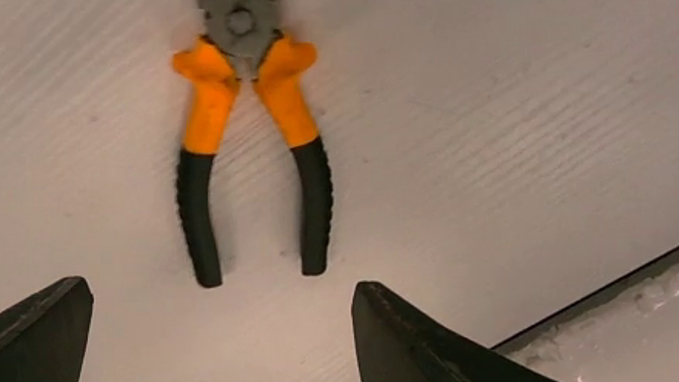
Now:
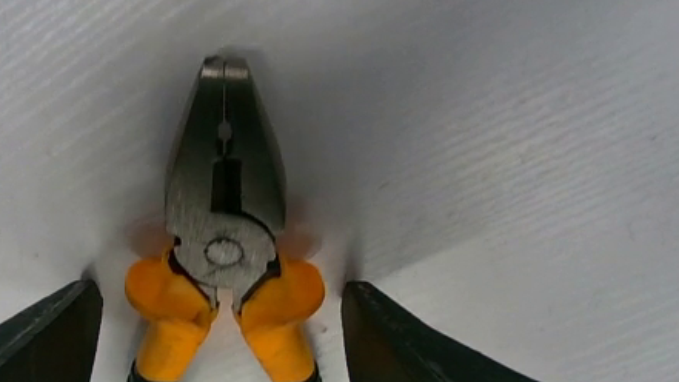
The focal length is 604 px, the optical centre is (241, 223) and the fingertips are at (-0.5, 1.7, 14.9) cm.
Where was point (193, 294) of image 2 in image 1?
[222, 63]
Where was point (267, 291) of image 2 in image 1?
[275, 52]
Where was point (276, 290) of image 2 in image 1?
[282, 50]
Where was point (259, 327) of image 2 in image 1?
[272, 81]
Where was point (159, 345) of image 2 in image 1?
[199, 115]
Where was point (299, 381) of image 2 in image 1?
[308, 141]
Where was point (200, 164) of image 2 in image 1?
out of view
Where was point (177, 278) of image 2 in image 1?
[209, 48]
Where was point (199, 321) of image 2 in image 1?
[228, 83]
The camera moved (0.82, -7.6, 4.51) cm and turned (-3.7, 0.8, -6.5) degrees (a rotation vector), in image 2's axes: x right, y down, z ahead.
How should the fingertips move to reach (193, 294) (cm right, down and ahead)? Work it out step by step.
Match in image 1: (222, 63)
Lens distortion: small
With the camera's turn undone = (222, 63) rotated by (3.7, -0.8, 6.5) degrees = (234, 19)
Shift in y = 19 - 294 = -275 px
Pixels from centre = 19 - 223 = -204 px
Depth = (focal length * move down - pixels from centre * move ahead) / shift = (604 * (-7.6) - (-204) * 4.51) / (-275) = (-4590.4 - (-920.04)) / (-275) = -3670.36 / (-275) = 13.3 cm
Right of the camera = (x - centre x) * depth / focal length = (193 - 241) * 13.3 / 604 = -1.1 cm
Down from the camera = (y - centre y) * depth / focal length = (294 - 223) * 13.3 / 604 = 1.6 cm
Offset = (right, down, depth) - fingertips = (-1.1, 1.6, 13.3) - (-0.5, 1.7, 14.9) = (-0.6, -0.1, -1.6) cm
Would closing now pinch that exact spot? maybe
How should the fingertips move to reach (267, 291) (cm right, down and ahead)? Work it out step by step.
Match in image 1: (275, 52)
Lens distortion: small
With the camera's turn undone = (275, 52) rotated by (3.7, -0.8, 6.5) degrees = (289, 14)
Shift in y = 14 - 291 = -277 px
Pixels from centre = 14 - 223 = -209 px
Depth = (focal length * move down - pixels from centre * move ahead) / shift = (604 * (-7.6) - (-209) * 4.51) / (-277) = (-4590.4 - (-942.59)) / (-277) = -3647.81 / (-277) = 13.2 cm
Right of the camera = (x - centre x) * depth / focal length = (267 - 241) * 13.2 / 604 = 0.6 cm
Down from the camera = (y - centre y) * depth / focal length = (291 - 223) * 13.2 / 604 = 1.5 cm
Offset = (right, down, depth) - fingertips = (0.6, 1.5, 13.2) - (-0.5, 1.7, 14.9) = (1.1, -0.2, -1.7) cm
Would closing now pinch that exact spot? maybe
